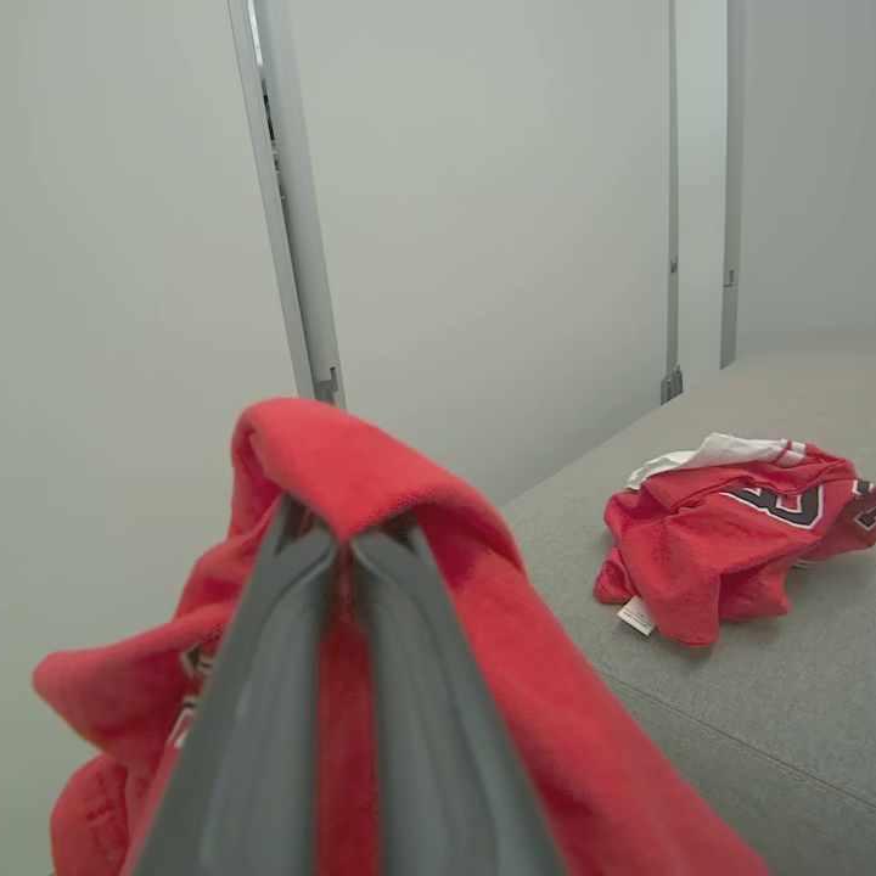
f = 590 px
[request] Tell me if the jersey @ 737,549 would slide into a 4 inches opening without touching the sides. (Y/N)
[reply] N
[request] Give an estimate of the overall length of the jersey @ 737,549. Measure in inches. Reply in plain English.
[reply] Best guess, 7.7 inches.
